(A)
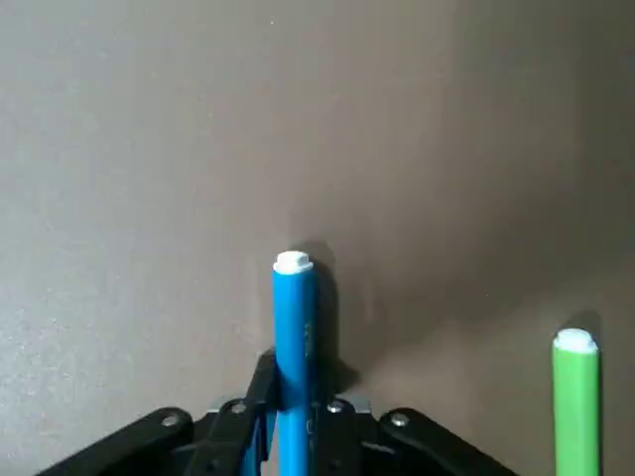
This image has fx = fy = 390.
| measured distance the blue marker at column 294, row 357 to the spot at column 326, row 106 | 9.2 centimetres |
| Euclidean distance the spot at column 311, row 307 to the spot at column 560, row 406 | 11.4 centimetres |
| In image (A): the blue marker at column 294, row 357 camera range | 13.6 centimetres |
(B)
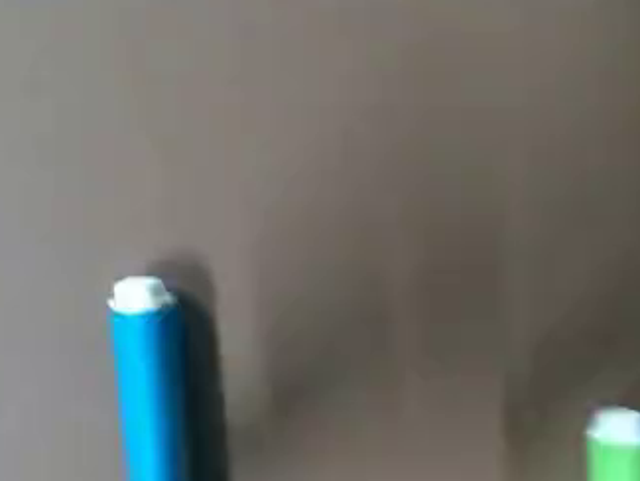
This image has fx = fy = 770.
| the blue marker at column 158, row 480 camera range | 17.2 centimetres |
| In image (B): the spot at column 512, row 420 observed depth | 19.2 centimetres |
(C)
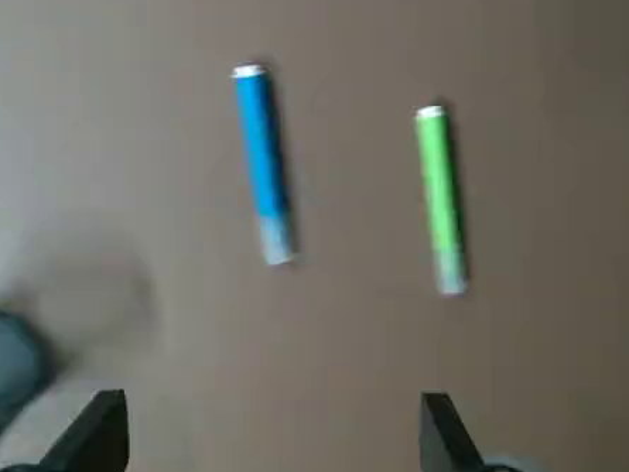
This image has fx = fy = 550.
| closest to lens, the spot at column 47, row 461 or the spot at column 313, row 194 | the spot at column 47, row 461 |
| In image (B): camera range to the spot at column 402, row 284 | 18.8 centimetres |
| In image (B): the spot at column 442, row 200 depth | 18.8 centimetres |
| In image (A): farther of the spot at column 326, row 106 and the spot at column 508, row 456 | the spot at column 508, row 456 |
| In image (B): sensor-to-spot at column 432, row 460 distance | 19.0 centimetres |
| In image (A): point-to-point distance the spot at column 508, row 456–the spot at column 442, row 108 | 15.0 centimetres |
